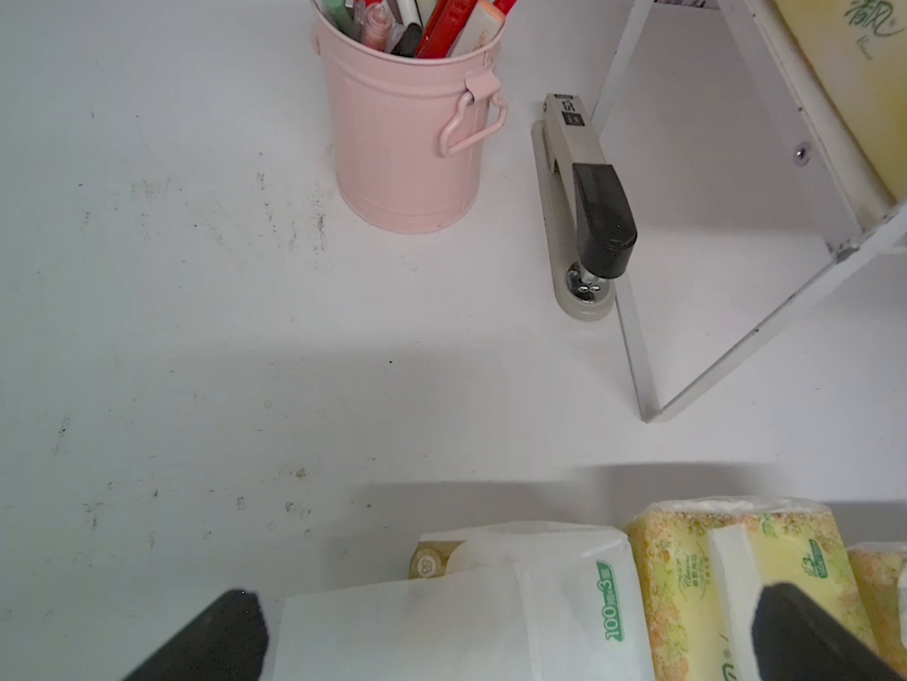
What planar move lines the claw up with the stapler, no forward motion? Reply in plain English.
4.0 centimetres right and 1.2 centimetres up.
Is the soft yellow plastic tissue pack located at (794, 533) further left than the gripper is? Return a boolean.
False
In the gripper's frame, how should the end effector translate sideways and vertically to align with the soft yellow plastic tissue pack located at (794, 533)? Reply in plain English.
To line the gripper up with the soft yellow plastic tissue pack located at (794, 533) in its own frame, it should move 12.6 centimetres right and 9.7 centimetres down.
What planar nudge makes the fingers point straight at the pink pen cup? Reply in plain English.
5.0 centimetres left and 6.0 centimetres up, then it's aligned.
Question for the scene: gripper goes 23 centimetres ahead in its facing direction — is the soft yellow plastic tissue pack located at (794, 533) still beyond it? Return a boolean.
False
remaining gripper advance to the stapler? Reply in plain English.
Around 21.9 centimetres forward.
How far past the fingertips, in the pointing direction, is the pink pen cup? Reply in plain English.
Looks like 19.8 centimetres.
